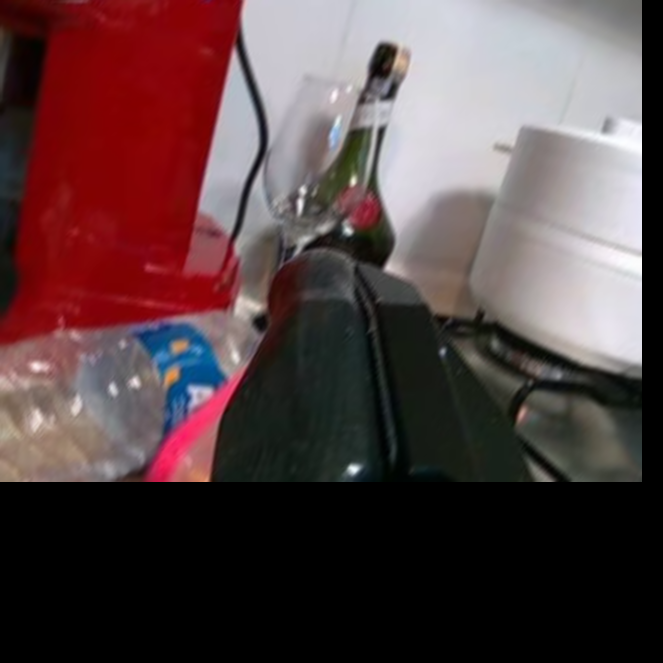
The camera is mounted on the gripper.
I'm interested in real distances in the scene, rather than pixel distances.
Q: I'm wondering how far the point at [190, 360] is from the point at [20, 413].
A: 77 millimeters.
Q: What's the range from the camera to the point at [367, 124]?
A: 520 millimeters.
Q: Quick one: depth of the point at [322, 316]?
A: 72 millimeters.
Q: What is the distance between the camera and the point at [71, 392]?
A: 232 millimeters.
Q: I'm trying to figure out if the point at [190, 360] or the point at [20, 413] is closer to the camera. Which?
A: The point at [20, 413].
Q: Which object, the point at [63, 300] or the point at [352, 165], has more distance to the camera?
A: The point at [352, 165].
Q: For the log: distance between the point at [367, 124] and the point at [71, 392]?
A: 357 millimeters.
